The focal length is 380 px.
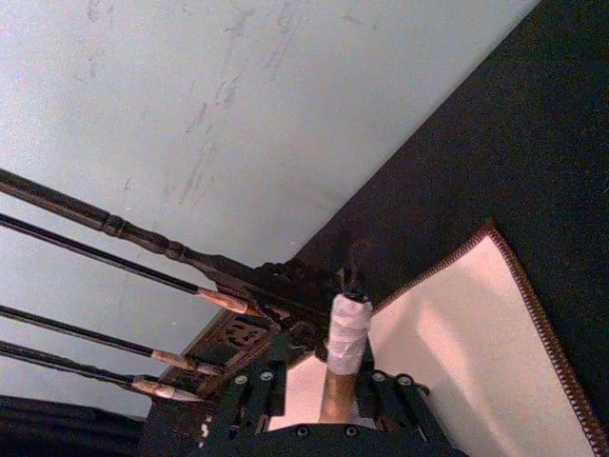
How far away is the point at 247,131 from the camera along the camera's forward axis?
0.370m

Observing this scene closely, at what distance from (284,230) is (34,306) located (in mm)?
458

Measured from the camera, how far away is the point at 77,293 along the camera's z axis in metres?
0.583

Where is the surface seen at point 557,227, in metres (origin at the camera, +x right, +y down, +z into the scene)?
(0.137, -0.001, 0.199)

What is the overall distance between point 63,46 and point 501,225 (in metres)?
0.366

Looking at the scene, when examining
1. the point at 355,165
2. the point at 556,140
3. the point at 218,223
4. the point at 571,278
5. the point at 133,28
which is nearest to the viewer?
the point at 571,278

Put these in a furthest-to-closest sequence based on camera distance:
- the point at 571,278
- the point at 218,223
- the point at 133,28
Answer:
the point at 218,223, the point at 133,28, the point at 571,278

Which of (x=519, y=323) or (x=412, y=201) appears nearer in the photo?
(x=519, y=323)

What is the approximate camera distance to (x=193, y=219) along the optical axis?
459 mm

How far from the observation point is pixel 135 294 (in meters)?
0.580

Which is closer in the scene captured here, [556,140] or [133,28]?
[556,140]

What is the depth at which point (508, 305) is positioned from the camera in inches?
8.02

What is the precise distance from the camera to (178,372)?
15.32 inches

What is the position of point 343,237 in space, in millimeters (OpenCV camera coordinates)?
(44, 9, 404)

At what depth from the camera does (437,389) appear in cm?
22.2

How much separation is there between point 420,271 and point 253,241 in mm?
257

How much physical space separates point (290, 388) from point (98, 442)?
834 mm

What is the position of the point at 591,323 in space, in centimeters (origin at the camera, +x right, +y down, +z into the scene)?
(13.1, 4.3, 16.9)

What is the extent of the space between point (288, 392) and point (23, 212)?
0.386 meters

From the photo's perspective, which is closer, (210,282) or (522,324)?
(522,324)

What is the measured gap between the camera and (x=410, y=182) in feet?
1.091

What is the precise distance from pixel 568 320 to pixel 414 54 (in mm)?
236

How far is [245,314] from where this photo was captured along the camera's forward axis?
0.992ft
